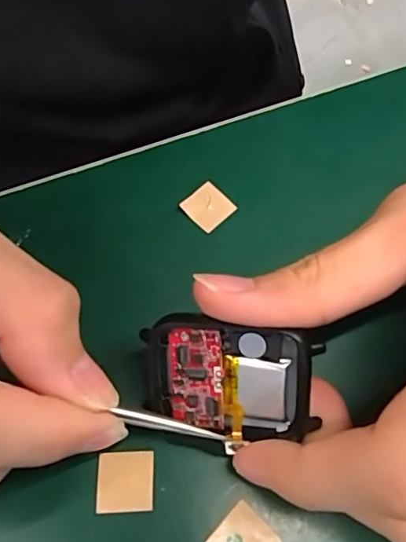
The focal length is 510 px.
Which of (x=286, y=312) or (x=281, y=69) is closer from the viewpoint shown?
(x=286, y=312)

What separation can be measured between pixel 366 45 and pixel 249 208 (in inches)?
51.37

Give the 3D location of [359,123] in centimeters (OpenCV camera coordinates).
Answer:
(6.2, -5.9, 20.0)

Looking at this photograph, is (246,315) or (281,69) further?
(281,69)

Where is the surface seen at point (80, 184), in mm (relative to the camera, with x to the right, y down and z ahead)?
(-46, -32, 190)

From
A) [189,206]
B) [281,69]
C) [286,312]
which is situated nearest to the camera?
[286,312]

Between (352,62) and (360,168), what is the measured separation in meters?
1.231

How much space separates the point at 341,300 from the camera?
125 millimetres

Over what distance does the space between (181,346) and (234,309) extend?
20 mm

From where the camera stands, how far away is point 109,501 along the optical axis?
0.142 meters

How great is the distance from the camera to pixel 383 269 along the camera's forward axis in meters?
0.126

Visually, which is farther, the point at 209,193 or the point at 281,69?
the point at 281,69

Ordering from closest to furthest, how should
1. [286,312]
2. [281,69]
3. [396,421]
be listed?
1. [396,421]
2. [286,312]
3. [281,69]

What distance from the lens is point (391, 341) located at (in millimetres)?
172

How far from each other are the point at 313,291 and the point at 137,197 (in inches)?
3.46

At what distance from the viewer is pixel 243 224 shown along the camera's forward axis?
18.2 centimetres

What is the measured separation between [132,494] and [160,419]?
0.023 meters

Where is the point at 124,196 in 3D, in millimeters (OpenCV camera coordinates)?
(-29, -28, 189)

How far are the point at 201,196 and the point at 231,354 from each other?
71 millimetres

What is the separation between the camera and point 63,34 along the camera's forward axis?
30.5cm

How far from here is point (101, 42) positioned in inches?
12.24

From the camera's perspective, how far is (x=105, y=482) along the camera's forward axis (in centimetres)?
14.5

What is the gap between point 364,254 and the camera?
12.8cm
